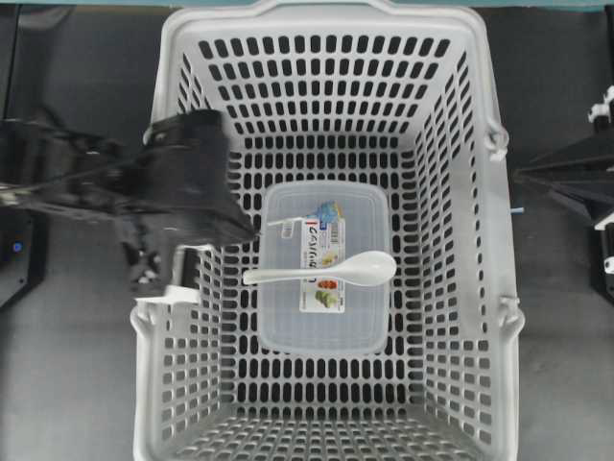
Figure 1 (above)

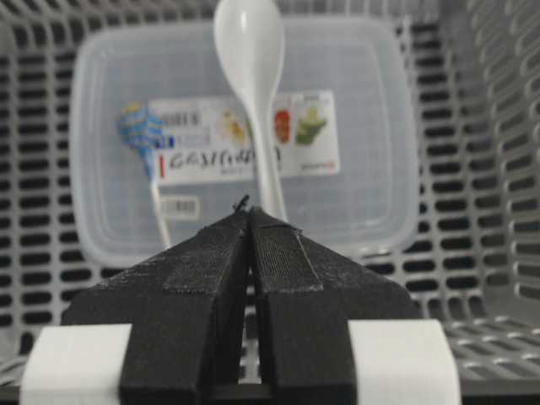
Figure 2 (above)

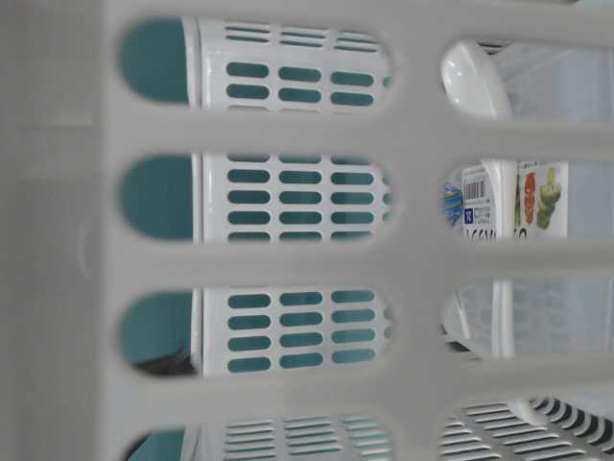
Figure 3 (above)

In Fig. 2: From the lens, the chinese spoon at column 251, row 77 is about 0.299 m away.
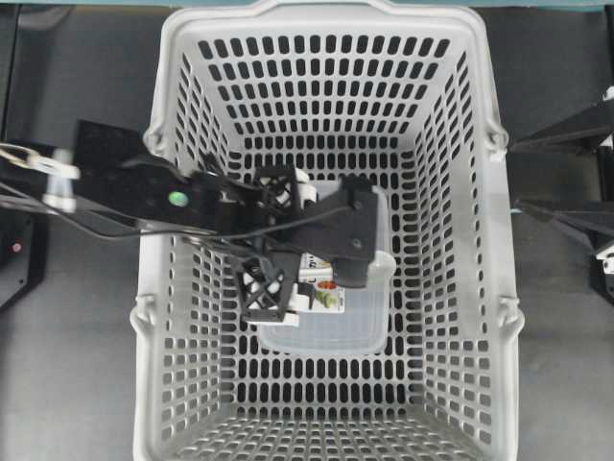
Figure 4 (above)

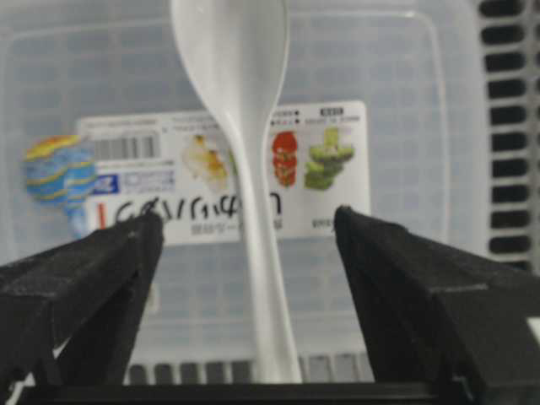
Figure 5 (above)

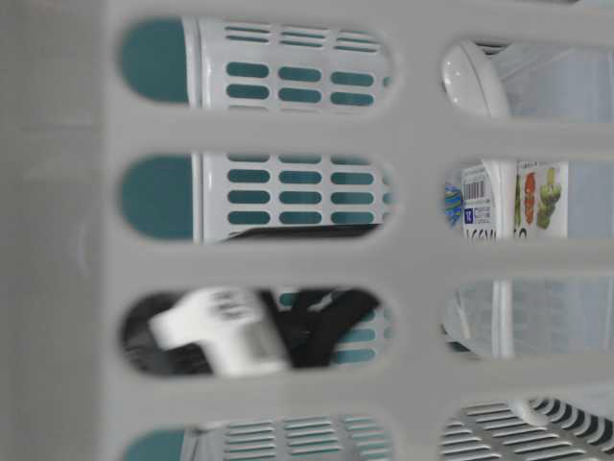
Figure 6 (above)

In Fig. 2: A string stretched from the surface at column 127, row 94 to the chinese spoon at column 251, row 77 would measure 0.084 m.
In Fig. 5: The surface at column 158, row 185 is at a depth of 0.214 m.
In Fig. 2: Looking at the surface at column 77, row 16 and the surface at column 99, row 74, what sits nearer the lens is the surface at column 99, row 74.
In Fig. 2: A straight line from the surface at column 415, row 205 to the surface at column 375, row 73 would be 0.086 m long.
